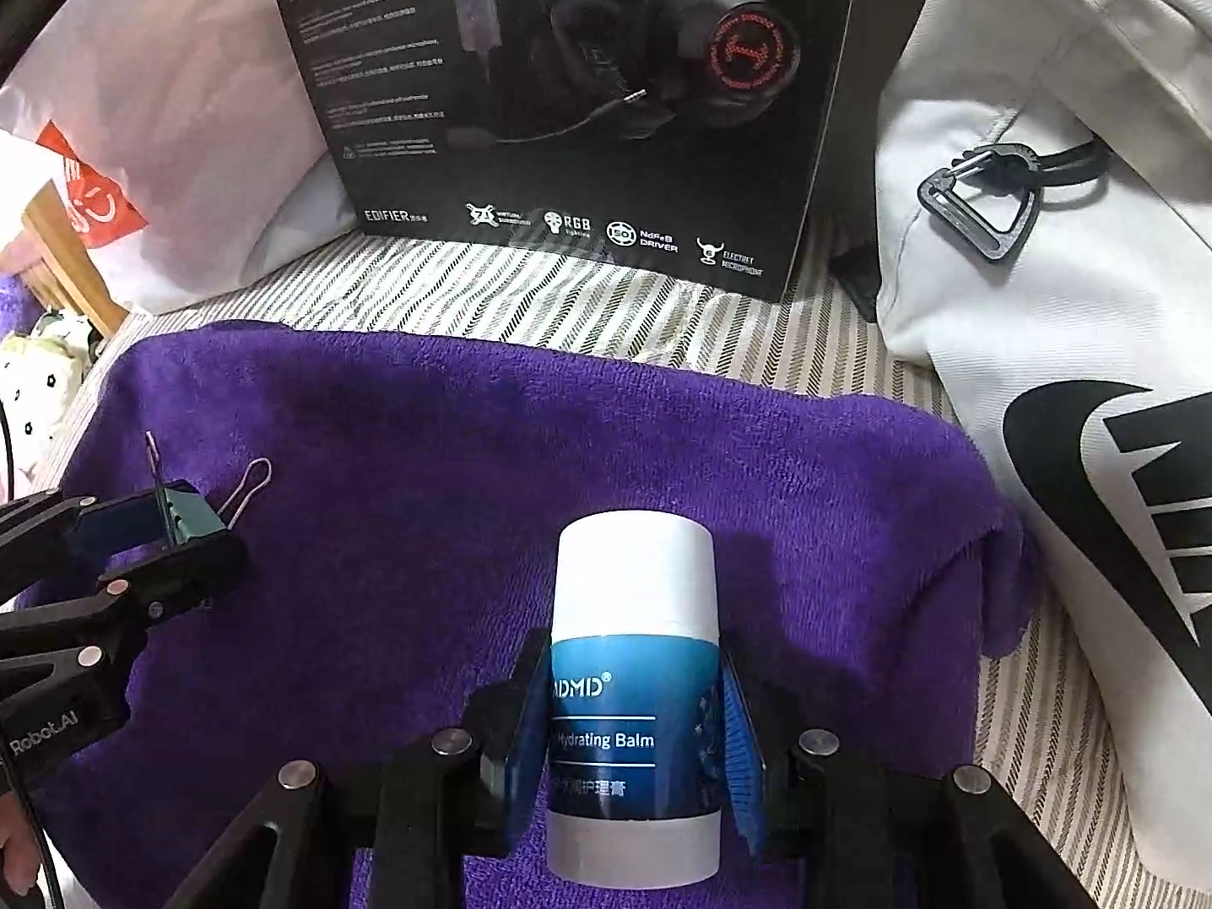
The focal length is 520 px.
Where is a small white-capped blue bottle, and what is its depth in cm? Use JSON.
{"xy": [635, 735], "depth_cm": 8.5}
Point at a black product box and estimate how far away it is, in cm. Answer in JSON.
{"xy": [607, 99], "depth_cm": 12.7}
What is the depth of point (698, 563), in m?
0.10
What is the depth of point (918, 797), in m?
0.07
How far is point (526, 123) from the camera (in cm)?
14.2
